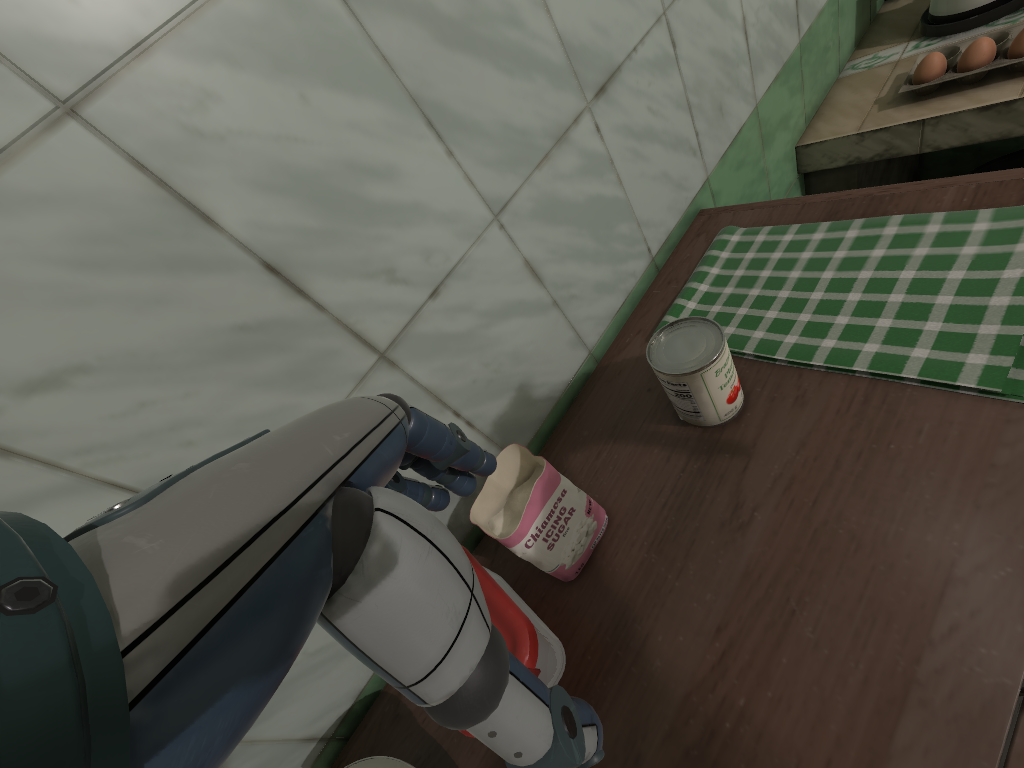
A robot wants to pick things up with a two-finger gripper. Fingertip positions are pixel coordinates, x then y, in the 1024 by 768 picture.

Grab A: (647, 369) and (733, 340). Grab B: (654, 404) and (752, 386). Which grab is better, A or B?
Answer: A

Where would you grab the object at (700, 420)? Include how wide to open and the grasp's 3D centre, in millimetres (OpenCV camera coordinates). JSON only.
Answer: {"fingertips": [[650, 379], [737, 346]], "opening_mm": 90, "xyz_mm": [194, -22, 398]}

